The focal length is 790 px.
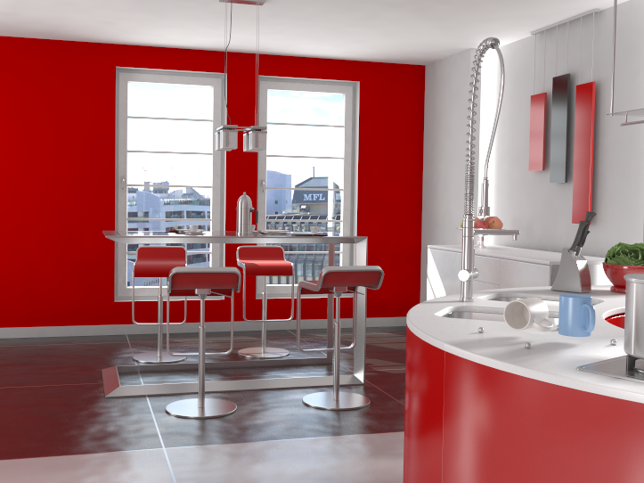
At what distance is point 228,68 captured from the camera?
7.28 m

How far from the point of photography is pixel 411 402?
227 cm

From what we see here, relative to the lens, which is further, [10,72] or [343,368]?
[10,72]

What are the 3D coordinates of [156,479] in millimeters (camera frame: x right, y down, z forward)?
(-727, 1045, 3464)

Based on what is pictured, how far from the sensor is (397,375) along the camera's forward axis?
565cm

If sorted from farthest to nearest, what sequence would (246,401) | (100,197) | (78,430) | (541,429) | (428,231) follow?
(428,231)
(100,197)
(246,401)
(78,430)
(541,429)

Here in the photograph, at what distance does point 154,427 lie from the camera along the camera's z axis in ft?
14.0

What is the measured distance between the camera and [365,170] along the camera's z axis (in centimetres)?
773

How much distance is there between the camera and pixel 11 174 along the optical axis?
678 cm

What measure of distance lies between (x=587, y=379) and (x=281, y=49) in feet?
19.5

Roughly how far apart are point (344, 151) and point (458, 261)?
2.11 metres

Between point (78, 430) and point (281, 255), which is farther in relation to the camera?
point (281, 255)

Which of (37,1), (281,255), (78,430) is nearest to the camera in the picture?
(78,430)

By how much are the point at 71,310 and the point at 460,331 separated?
5.49m

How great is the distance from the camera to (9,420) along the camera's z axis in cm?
434

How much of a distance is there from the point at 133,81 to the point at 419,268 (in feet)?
10.8

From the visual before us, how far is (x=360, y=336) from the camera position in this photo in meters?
5.36

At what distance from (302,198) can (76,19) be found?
2.70 metres

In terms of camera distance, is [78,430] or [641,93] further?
[641,93]

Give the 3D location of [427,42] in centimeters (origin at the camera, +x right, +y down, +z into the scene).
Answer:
(90, -170, 673)

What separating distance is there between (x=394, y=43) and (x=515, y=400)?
545 centimetres

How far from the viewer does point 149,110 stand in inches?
284

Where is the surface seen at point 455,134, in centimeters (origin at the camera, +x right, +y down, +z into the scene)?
(122, -98, 723)
